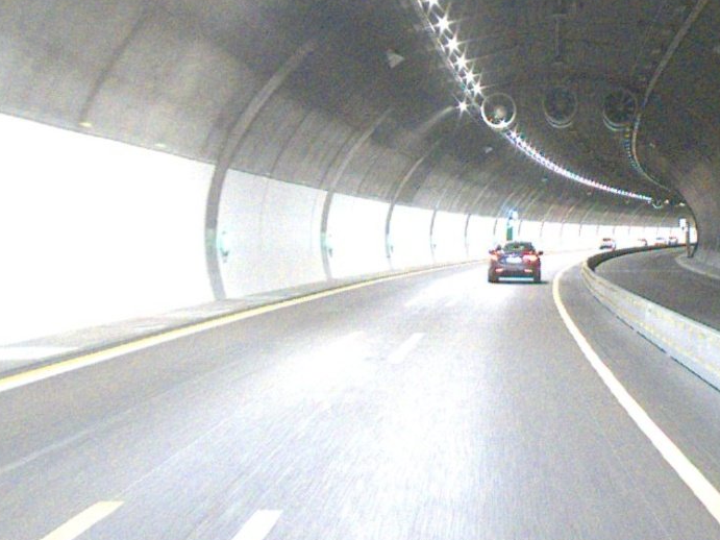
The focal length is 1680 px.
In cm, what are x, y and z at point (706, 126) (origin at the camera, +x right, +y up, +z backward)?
(1471, 580, -7047)

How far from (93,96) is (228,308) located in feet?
27.2

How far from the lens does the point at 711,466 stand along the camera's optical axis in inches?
441

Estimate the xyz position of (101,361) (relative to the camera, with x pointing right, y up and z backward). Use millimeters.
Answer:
(-3074, -1044, -20560)

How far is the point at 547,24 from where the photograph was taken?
54.8 m

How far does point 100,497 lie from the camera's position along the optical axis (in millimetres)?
9967

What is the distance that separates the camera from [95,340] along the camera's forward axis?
77.0 ft

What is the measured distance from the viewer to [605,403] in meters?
15.6

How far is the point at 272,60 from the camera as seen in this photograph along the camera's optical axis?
37.6 meters

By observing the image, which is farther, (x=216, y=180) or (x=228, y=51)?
(x=216, y=180)

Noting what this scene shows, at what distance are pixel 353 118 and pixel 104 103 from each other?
27.7m

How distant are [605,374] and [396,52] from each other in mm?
30856

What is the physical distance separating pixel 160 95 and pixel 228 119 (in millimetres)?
6654

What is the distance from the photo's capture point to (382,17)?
42.8 metres

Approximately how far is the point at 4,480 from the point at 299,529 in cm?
271

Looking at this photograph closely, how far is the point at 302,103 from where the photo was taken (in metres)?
45.1

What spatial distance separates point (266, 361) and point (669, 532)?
12283 millimetres

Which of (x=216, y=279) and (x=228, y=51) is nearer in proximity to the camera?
(x=228, y=51)

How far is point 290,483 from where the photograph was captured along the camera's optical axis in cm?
1053

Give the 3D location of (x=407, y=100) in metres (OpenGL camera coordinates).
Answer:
(1.77, 5.88, -61.22)
